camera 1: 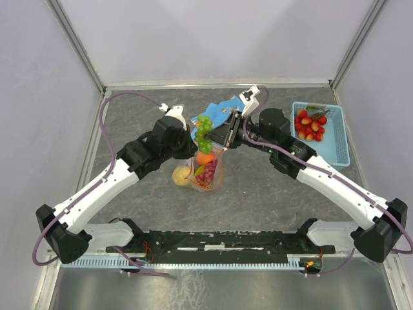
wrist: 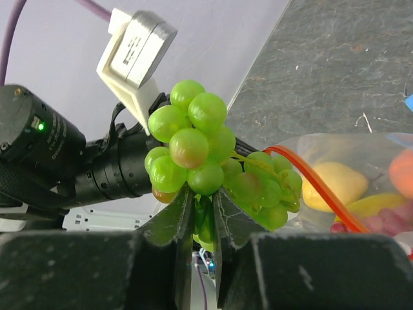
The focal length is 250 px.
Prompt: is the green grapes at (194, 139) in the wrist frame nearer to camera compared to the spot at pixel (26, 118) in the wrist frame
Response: Yes.

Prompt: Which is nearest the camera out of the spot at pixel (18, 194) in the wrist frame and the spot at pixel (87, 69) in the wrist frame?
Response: The spot at pixel (18, 194) in the wrist frame.

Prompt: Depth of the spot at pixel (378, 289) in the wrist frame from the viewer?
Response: 1.2 inches.

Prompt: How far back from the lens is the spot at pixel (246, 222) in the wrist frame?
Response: 3.4 inches.

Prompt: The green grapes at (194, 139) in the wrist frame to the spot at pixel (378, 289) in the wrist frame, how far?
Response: 3.6 inches.

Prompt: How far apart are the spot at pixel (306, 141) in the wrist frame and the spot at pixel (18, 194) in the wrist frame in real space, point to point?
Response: 17.8 inches.

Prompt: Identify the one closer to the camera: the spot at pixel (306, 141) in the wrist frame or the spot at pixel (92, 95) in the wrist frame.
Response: The spot at pixel (306, 141) in the wrist frame.

